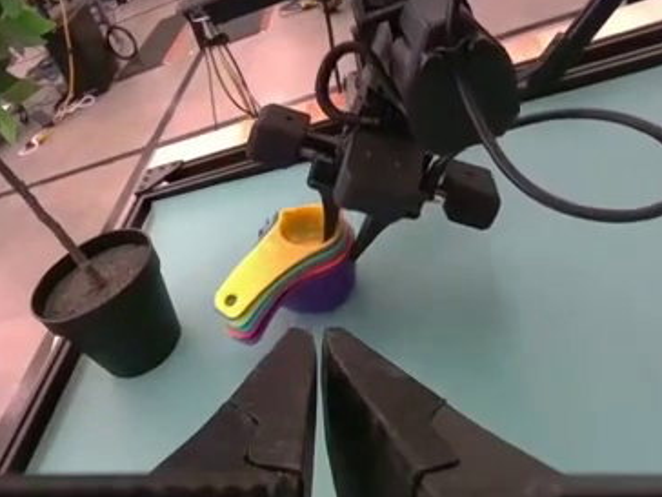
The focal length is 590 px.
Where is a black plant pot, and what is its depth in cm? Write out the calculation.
Pixel: (126, 328)
Edge pixels: (64, 337), (162, 281)
Apparent size = √((162 − 64)² + (337 − 281)²) = 113 px
Real size ≈ 9.4 cm
Depth = focal length × real size / apparent size = 590 × 9.4 / 113 = 49.1 cm
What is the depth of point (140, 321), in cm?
50.8
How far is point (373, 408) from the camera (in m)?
0.072
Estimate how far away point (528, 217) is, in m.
0.506
